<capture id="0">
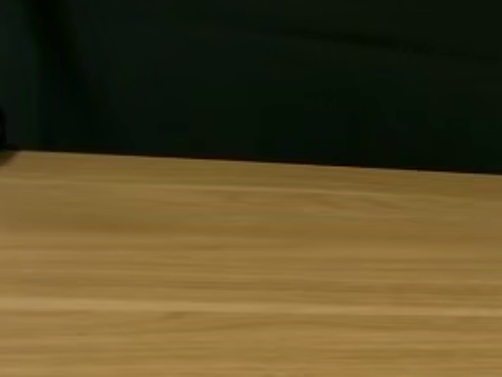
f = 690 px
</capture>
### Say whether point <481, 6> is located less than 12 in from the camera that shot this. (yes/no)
No.

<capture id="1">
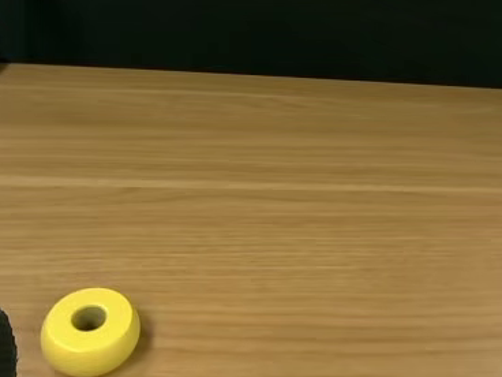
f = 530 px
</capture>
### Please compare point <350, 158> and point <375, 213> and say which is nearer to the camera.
Point <375, 213>.

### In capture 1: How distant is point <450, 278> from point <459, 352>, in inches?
Approx. 2.5 in.

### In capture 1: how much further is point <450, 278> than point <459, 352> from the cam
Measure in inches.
Approx. 2.0 in.

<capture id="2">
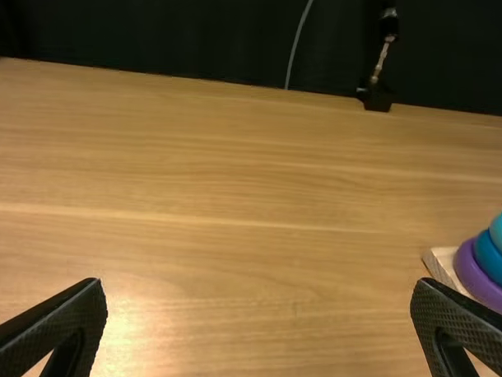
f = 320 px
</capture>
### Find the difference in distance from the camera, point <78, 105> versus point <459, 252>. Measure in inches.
Approx. 7.0 in.

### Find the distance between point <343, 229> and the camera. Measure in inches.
Approx. 12.6 in.

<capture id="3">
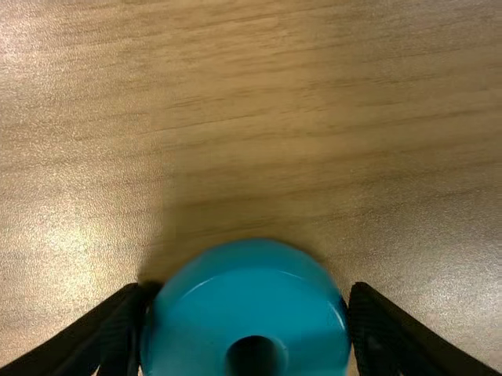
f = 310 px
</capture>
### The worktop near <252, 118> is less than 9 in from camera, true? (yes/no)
Yes.

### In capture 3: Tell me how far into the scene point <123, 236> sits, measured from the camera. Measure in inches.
Approx. 3.7 in.

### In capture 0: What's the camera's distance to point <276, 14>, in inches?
Approx. 26.2 in.

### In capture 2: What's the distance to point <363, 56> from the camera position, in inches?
Approx. 24.8 in.

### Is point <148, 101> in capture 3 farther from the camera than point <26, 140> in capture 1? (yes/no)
No.

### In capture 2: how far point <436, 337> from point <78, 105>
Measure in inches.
Approx. 19.5 in.

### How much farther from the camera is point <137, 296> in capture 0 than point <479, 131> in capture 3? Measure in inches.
13.0 in.

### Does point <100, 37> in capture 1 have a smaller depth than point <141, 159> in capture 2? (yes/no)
No.

